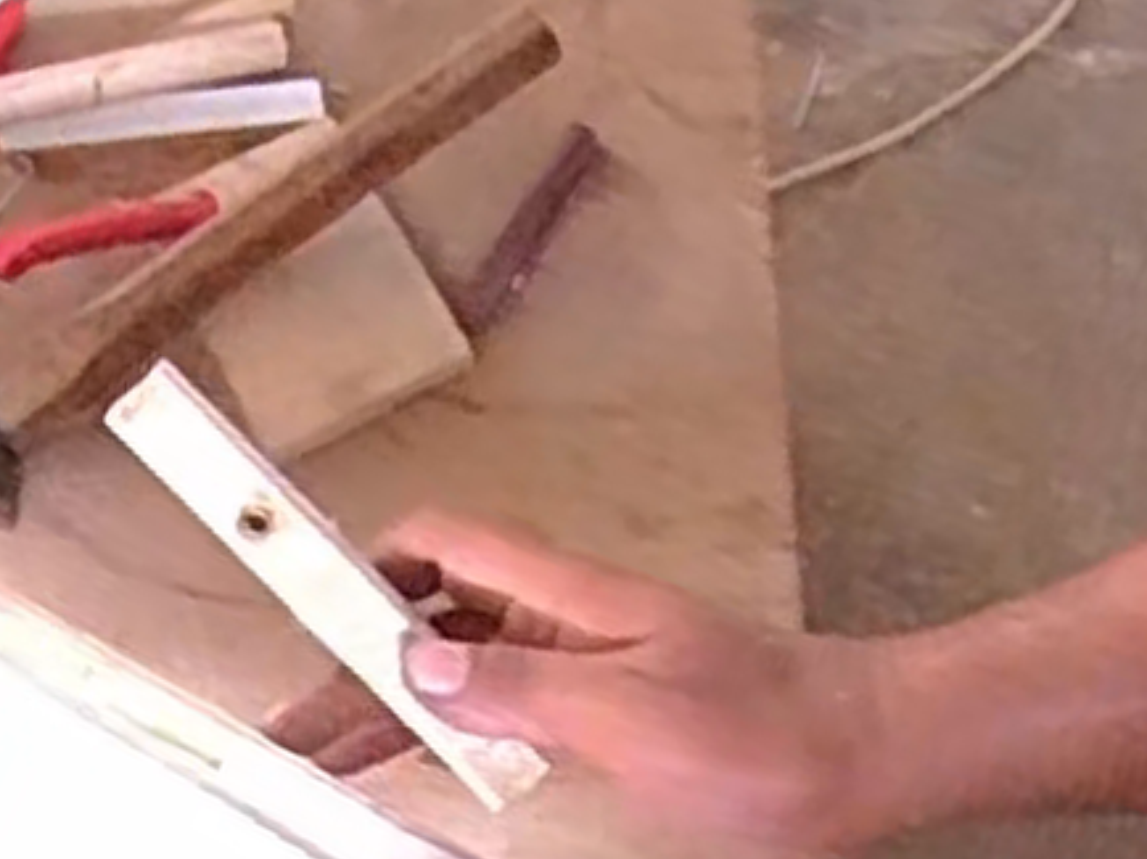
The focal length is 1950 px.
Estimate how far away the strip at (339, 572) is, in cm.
49.5
